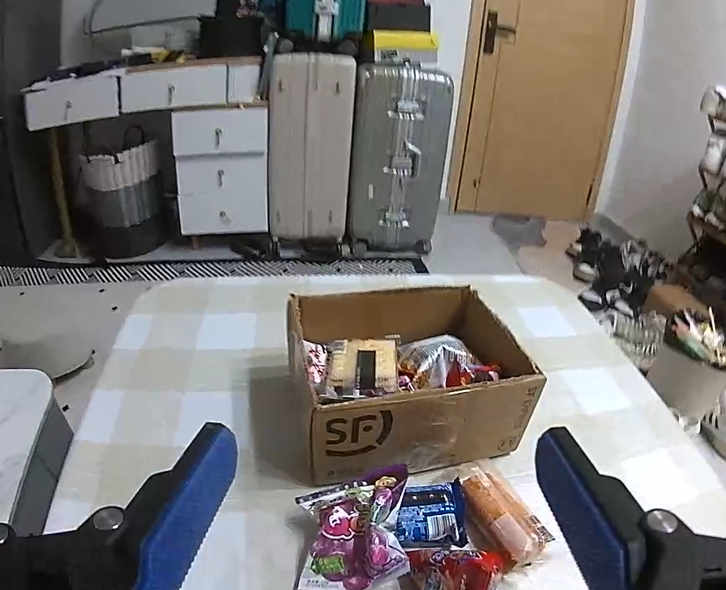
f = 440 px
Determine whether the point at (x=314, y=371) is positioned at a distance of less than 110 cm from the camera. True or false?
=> true
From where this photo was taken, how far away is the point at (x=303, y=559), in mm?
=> 350 mm or so.
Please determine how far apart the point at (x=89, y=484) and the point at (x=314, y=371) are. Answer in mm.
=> Looks like 291 mm.
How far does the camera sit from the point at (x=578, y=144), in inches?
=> That's 104.6 in.
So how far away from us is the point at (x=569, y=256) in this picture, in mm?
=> The depth is 2283 mm.
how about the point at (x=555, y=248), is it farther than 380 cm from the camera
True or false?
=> false
